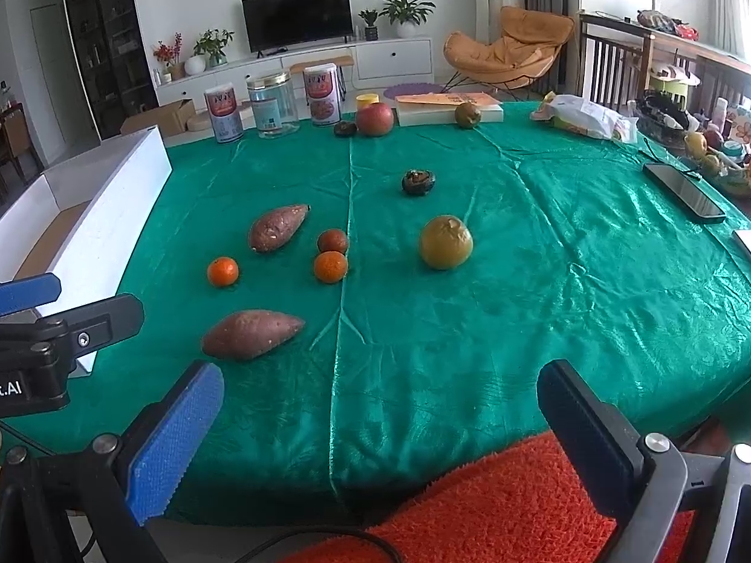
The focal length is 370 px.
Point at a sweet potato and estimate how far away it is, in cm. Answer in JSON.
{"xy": [246, 334], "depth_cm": 27.5}
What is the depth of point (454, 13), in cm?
256.6
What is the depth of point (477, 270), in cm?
35.2
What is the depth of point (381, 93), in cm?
270.8
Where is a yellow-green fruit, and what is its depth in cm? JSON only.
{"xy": [444, 239], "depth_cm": 33.6}
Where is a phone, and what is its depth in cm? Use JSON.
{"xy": [679, 187], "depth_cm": 43.3}
